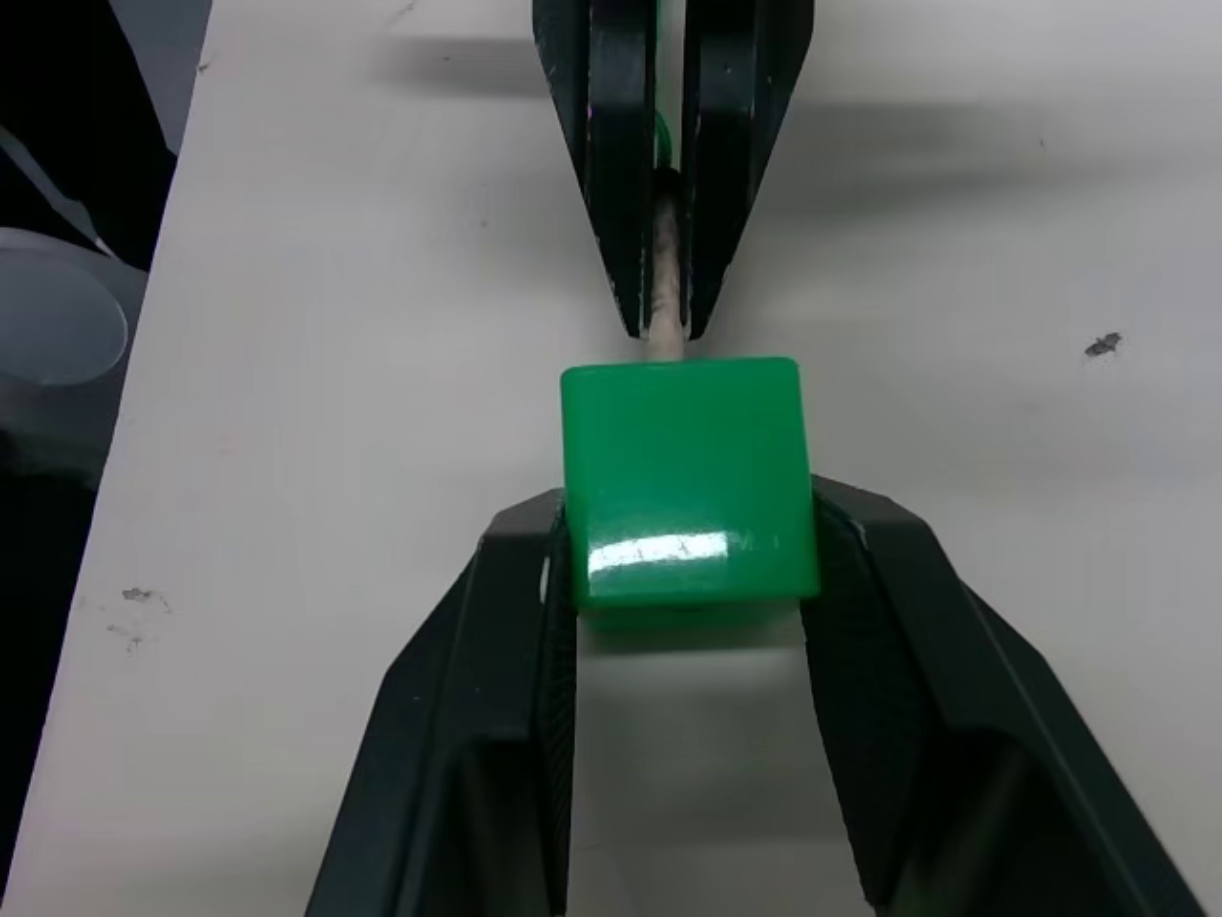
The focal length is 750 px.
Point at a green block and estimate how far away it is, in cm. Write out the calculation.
Pixel: (690, 511)
Edge pixels: (566, 488), (809, 477)
Size in the image = √((809 - 566)² + (488 - 477)²) = 243 px
Real size ≈ 2.7 cm
Depth = focal length × real size / size in the image = 750 × 2.7 / 243 = 8.3 cm
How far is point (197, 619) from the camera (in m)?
0.104
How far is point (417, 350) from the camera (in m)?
0.122
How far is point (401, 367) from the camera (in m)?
0.120
